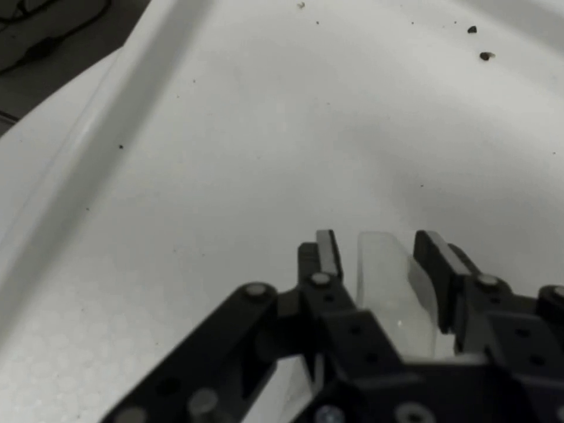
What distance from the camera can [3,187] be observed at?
0.839ft

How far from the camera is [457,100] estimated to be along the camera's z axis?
0.255 metres

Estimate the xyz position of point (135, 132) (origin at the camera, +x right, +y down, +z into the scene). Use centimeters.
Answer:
(-8.6, -4.7, 25.7)

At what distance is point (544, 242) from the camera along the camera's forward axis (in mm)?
247

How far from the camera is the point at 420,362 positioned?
97 millimetres

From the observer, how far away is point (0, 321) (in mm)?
241

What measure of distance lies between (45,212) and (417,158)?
0.699ft

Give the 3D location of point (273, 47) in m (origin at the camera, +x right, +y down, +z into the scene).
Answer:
(-0.005, -0.099, 0.260)

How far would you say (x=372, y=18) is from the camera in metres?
0.261

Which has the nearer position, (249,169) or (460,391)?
(460,391)

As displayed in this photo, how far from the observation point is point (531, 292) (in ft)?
0.802

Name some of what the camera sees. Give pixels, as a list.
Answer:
- handle [389, 288]

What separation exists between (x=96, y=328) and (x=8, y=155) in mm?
114

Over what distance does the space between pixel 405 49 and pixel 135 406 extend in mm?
245

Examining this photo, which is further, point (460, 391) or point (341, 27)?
point (341, 27)

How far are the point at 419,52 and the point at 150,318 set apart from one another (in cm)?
22.2

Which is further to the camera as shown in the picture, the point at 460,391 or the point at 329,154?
the point at 329,154

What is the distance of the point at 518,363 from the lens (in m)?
0.087
